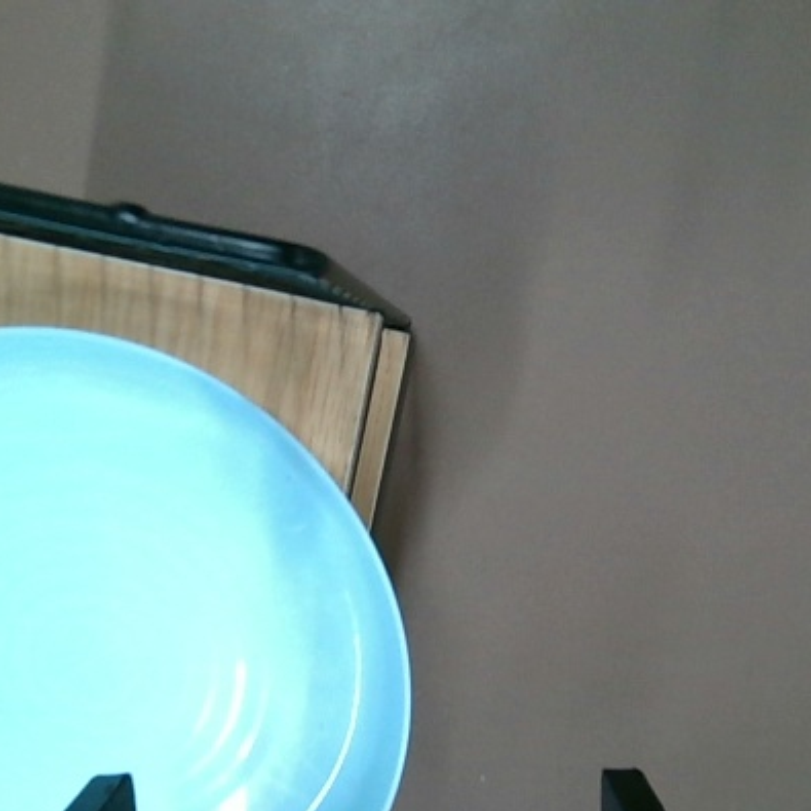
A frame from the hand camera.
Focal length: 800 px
How far is the plate located at (54,565) from where the fingertips are? (Unit: centimeters) Roughly 10.8 centimeters.
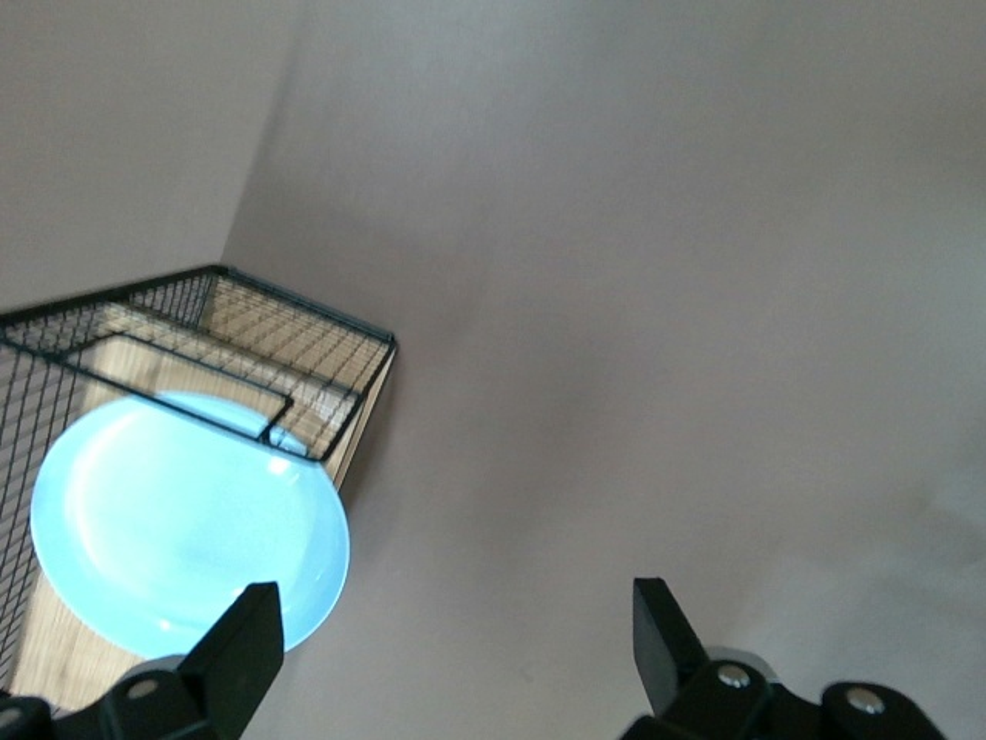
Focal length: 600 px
How far is the plate located at (162,512) from where the fingertips are? (Unit: centimeters) Roughly 27.2 centimeters.
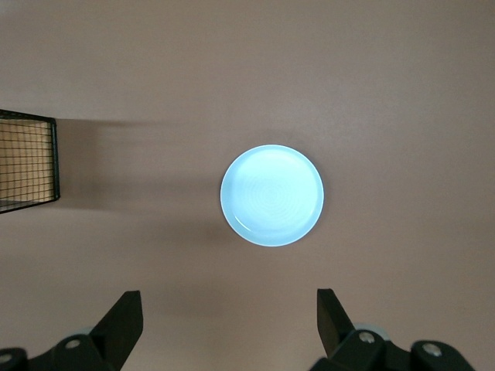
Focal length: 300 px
How far is the plate located at (272,185) from where the fingertips are? (Unit: centimeters) Roughly 39.3 centimeters.
